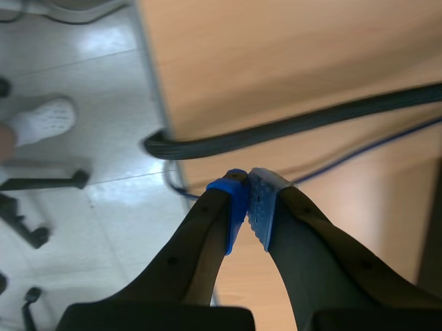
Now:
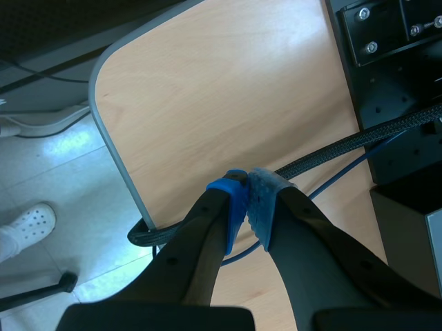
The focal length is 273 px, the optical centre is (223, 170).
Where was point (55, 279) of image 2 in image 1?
[68, 173]
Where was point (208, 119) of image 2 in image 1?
[269, 16]
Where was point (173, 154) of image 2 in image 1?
[214, 53]
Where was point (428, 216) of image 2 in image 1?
out of view
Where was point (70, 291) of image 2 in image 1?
[81, 188]
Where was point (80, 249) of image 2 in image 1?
[95, 151]
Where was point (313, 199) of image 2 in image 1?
[364, 152]
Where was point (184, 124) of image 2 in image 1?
[237, 15]
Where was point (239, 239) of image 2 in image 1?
hidden
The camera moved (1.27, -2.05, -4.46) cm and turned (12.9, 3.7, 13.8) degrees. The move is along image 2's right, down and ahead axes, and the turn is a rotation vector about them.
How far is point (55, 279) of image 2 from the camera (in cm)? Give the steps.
Match in image 1: (68, 173)
Lens distortion: small
With the camera's turn undone = (68, 173) rotated by (-12.9, -3.7, -13.8) degrees = (50, 280)
Parallax in x = 50 − 55 = -5 px, too small to triangulate
Estimated depth ≈ 107.2 cm
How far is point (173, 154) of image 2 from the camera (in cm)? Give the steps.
Match in image 1: (214, 53)
Lens distortion: small
With the camera's turn undone = (214, 53) rotated by (-12.9, -3.7, -13.8) degrees = (179, 126)
Parallax in y = 126 − 154 = -28 px
Pixels from centre = 126 − 170 = -44 px
Depth = (focal length × move down − pixels from centre × move ahead) ÷ parallax = (273 × (-2.05) − (-44) × (-4.46)) ÷ (-28) = (-559.65 − 196.24) ÷ (-28) = -755.89 ÷ (-28) = 27.0 cm
